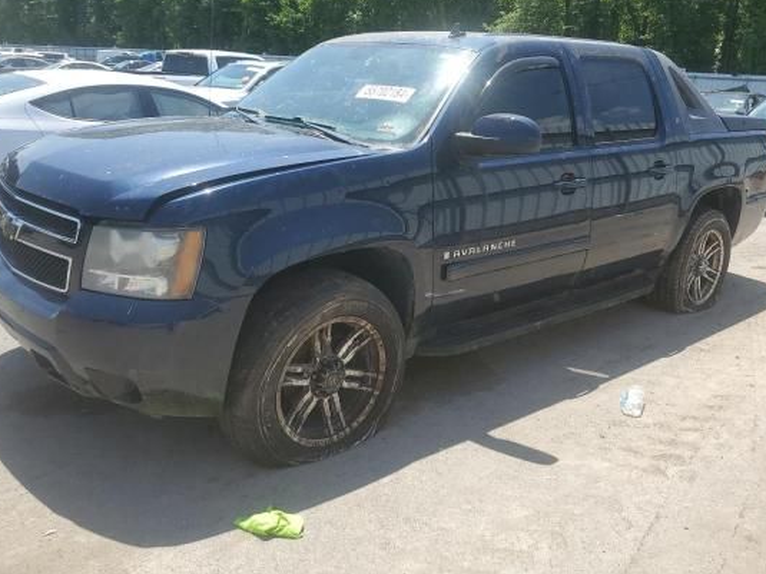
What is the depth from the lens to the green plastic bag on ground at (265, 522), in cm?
302.5
